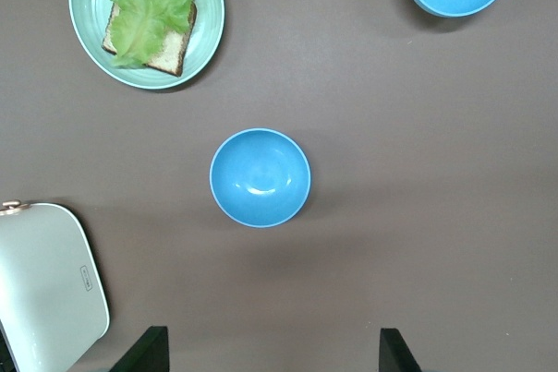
Query: Would lining up on the blue bowl at column 260, row 171 mean heading right? (yes/no)
Result: No.
Query: 200 millimeters forward along the gripper axis — would that still leave it short of the blue bowl at column 260, row 171? (yes/no)
Result: Yes.
Query: In camera terms, does the TCP go up or down to point at the blue bowl at column 260, row 171?
Result: Up.
